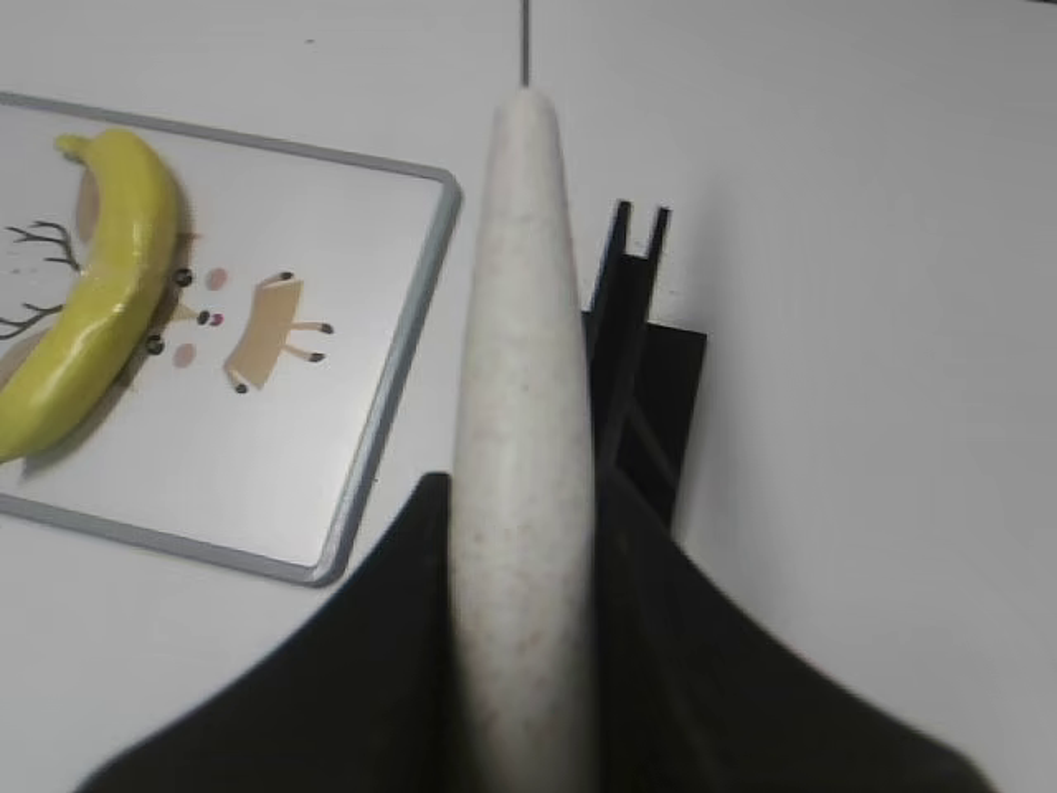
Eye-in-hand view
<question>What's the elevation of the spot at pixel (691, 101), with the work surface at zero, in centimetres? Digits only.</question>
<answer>0.0</answer>
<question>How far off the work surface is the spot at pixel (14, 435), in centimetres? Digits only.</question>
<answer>3.1</answer>
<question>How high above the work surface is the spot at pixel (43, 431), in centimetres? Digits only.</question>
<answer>2.7</answer>
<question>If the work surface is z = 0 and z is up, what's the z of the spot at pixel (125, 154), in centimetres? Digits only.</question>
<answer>3.5</answer>
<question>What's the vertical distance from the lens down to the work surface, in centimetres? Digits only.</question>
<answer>38.1</answer>
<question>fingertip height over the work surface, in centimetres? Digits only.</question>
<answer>25.8</answer>
